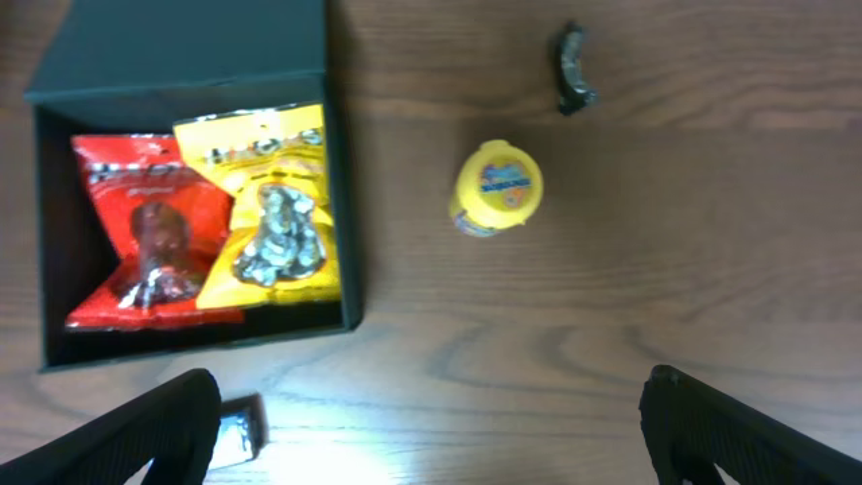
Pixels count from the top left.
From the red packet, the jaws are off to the right as seen in the photo.
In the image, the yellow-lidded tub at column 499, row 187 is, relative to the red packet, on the right.
